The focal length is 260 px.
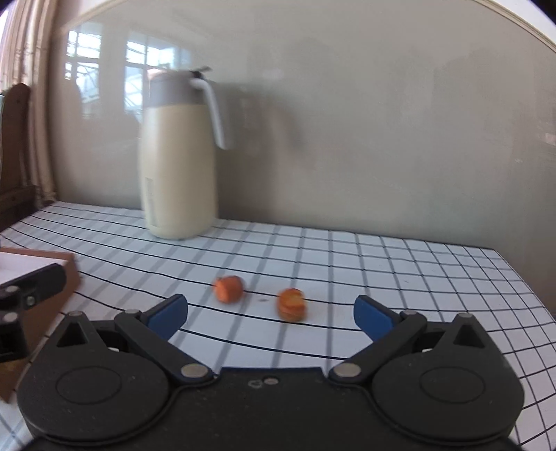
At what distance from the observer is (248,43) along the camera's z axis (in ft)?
1.240

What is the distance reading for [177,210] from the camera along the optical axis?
1.262 ft

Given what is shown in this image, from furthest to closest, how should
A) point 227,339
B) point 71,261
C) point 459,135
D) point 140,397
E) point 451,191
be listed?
1. point 451,191
2. point 459,135
3. point 71,261
4. point 227,339
5. point 140,397

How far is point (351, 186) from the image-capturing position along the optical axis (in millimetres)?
455

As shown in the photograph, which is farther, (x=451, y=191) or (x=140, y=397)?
(x=451, y=191)

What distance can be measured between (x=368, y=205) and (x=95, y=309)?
0.467 meters

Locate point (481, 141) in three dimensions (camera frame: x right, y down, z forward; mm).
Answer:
(408, -184, 356)

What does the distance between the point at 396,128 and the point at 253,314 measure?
1.263 ft

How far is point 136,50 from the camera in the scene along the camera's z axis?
40.9cm

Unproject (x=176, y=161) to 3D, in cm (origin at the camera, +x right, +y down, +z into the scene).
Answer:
(-14.2, -11.1, 35.6)

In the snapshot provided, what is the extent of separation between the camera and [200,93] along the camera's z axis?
1.121 feet

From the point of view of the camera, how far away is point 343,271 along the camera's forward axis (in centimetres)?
34.7

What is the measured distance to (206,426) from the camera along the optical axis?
0.129 ft

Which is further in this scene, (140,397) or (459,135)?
(459,135)

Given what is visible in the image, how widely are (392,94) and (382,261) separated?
290 millimetres

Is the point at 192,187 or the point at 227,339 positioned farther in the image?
the point at 192,187

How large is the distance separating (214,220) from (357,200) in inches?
10.28

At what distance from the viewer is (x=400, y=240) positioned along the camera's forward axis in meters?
0.440

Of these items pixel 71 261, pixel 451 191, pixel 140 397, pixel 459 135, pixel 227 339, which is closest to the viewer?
pixel 140 397

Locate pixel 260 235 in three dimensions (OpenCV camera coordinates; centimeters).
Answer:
(-2.0, -0.2, 44.0)

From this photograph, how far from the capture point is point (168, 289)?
298 millimetres

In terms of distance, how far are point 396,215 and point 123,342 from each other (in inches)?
19.15

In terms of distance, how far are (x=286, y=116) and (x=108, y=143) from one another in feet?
1.436
